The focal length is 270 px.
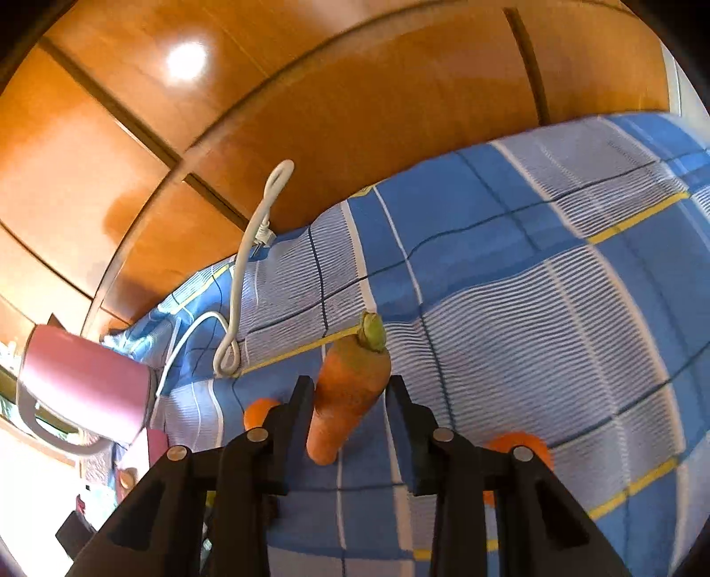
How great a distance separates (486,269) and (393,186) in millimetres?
132

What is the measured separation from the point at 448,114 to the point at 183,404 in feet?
1.397

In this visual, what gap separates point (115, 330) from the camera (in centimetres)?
44.2

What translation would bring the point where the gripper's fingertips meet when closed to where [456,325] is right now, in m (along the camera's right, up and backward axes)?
(0.064, 0.027, -0.027)

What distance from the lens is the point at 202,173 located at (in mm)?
243

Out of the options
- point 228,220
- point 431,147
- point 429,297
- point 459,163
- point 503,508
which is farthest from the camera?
point 228,220

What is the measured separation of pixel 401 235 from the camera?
215 mm

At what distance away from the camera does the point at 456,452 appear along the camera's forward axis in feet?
0.224

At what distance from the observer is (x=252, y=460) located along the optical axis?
0.218 ft

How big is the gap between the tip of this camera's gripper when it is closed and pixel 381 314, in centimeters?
7.3

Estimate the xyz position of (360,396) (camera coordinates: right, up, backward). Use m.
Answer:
(0.005, -0.037, -0.112)

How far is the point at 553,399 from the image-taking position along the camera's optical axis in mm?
108

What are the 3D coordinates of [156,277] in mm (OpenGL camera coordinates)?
(-301, 50, -347)

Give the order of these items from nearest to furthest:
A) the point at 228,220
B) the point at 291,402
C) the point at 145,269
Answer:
the point at 291,402, the point at 228,220, the point at 145,269

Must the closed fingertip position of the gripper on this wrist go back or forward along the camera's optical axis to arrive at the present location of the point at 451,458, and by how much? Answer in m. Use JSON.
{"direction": "back", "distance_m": 0.063}

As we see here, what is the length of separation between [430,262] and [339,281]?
8.0 centimetres

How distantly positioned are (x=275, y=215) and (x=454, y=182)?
0.651ft

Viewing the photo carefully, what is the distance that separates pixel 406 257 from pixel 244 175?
0.194 meters

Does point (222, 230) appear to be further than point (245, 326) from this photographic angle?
Yes

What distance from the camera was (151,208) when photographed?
0.849 ft

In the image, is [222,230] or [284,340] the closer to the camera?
[284,340]

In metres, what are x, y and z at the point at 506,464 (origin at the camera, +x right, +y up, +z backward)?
(0.050, -0.049, -0.065)

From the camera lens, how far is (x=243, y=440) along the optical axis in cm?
7.4

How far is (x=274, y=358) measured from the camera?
0.719 ft

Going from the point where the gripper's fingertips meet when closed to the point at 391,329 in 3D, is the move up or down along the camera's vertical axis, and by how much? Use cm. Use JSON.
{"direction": "up", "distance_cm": 2.3}

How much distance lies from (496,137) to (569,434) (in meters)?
0.290

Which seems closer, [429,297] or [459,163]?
[429,297]
